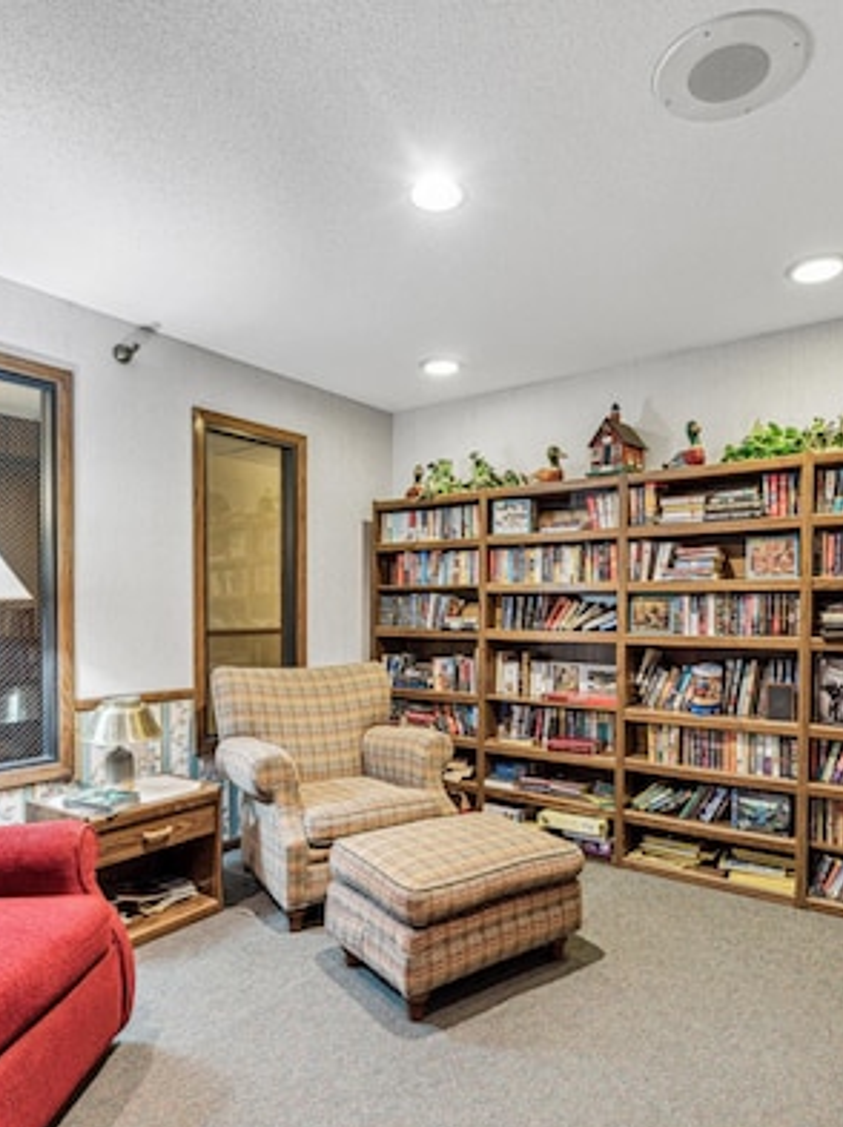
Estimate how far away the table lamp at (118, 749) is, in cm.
266.2
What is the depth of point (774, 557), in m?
2.999
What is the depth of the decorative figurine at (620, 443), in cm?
337.5
